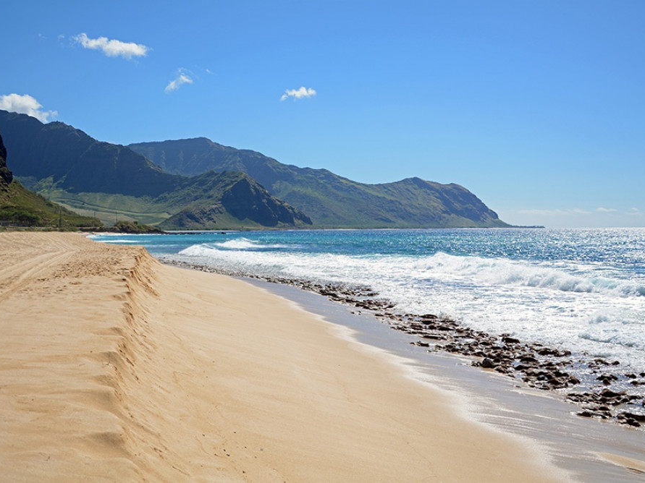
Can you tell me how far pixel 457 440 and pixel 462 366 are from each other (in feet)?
16.6

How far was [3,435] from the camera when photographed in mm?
3945

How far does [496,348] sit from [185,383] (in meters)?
9.63

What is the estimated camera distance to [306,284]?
29.8 m

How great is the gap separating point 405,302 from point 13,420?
19.1 m

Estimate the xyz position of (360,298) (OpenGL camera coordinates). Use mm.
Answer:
(1970, -2954, -23571)

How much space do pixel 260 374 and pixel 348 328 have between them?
25.7 feet

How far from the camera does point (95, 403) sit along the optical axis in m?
4.65

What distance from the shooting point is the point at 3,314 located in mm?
8746

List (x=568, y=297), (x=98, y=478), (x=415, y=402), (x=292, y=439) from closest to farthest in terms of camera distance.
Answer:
(x=98, y=478) → (x=292, y=439) → (x=415, y=402) → (x=568, y=297)

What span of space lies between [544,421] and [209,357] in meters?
6.13

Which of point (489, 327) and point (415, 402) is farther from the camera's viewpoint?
point (489, 327)

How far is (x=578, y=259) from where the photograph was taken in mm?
52069

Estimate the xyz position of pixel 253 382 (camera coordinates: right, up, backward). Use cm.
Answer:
(-116, -238, -778)

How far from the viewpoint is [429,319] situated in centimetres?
1765

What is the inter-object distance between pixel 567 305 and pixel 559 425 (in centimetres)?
1345

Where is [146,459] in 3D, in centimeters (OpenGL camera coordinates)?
(-153, -190, -406)

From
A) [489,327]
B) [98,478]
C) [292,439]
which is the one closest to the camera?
[98,478]

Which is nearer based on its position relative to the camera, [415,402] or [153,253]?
[415,402]

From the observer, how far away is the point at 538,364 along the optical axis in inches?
459

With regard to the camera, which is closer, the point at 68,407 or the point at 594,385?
the point at 68,407

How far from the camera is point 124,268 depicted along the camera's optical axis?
15638 mm

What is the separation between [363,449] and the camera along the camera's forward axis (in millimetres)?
5930
